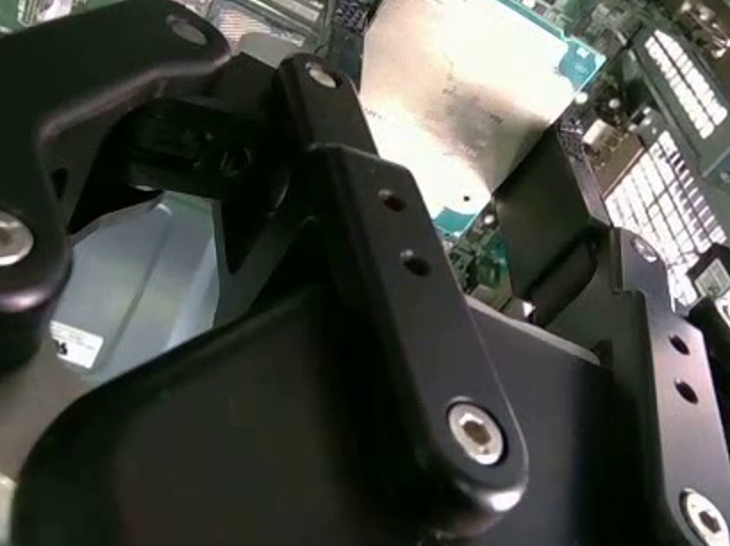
Guess how far the spot at (272, 272) is from the lens. Answer in cm.
10
Tell me which of the spot at (468, 313) and the spot at (570, 293) sits nearer to the lens.
spot at (468, 313)
In three-dimensional space, how far apart are the spot at (570, 293) and the spot at (652, 91) (cm)?
19
am i right that the spot at (652, 91) is further from camera than the spot at (197, 300)
(yes/no)
no
Does the gap between the lens and the spot at (93, 148) exceed 4 cm? (yes/no)
yes
Give the depth of the spot at (179, 418) relative to the camera. Answer in cm.
6
Estimate how far the spot at (272, 272) lies from the spot at (93, 148) in the physical scene. Answer in cm.
3
